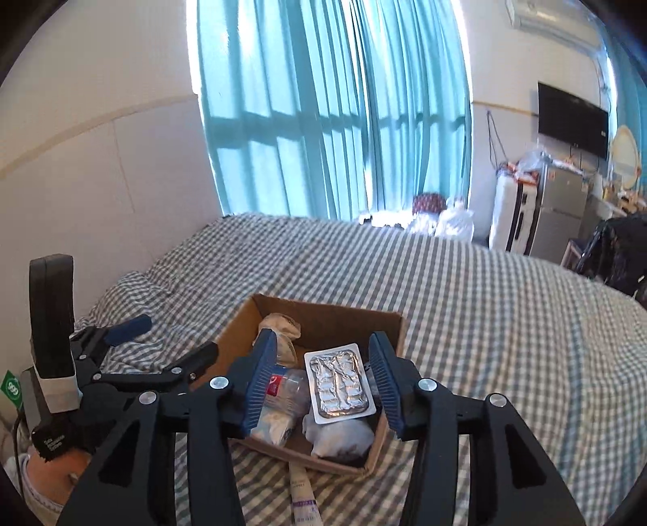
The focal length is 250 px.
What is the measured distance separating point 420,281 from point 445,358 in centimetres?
16.9

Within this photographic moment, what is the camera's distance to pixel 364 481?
0.216 metres

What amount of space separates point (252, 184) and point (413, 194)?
5.207ft

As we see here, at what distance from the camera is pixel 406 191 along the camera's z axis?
2148mm

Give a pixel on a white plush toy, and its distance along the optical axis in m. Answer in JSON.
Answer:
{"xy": [340, 439], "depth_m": 0.216}

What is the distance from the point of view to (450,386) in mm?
284

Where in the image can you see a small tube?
(303, 498)

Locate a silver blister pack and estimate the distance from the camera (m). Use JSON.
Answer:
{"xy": [340, 382], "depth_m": 0.272}

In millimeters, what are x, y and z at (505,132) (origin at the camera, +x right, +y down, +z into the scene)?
(1399, -1072, 1304)

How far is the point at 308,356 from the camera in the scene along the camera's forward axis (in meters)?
0.302

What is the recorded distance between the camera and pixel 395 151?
6.462 ft

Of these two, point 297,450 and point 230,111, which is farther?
point 230,111

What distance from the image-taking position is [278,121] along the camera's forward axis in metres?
1.077

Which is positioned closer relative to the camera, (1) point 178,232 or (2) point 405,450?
(2) point 405,450

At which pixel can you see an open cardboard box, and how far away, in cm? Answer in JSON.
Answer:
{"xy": [394, 328], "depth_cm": 29.0}

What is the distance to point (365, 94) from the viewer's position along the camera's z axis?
68.04 inches

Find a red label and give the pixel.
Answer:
(273,385)

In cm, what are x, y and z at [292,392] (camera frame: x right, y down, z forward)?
(-3.6, 14.4, 27.3)

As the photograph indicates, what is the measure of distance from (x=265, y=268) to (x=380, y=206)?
6.445 feet

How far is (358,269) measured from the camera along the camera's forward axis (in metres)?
0.509

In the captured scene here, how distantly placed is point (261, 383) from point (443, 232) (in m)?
1.568

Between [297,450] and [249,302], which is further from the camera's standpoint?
[249,302]
